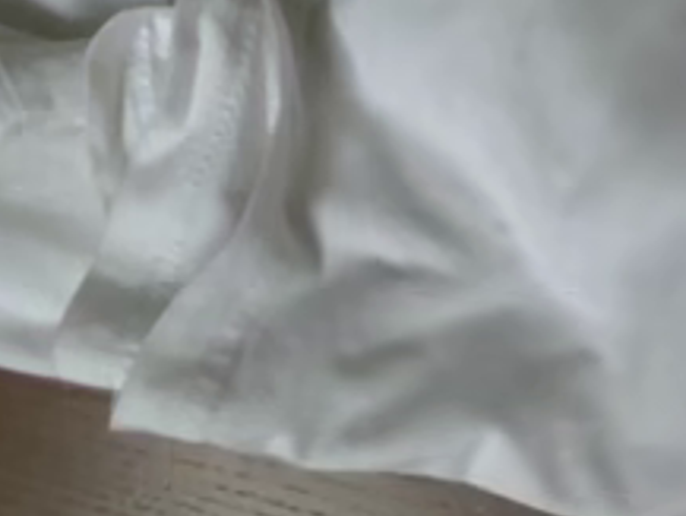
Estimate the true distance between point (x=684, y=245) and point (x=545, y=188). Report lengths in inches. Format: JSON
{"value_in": 1.2}
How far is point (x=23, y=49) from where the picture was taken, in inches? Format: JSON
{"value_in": 9.4}
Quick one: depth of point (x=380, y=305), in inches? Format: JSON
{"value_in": 8.8}
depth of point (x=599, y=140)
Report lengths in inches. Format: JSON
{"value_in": 8.1}
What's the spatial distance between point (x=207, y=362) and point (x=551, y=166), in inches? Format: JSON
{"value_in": 3.4}
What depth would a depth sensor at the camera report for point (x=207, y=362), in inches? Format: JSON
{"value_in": 9.0}
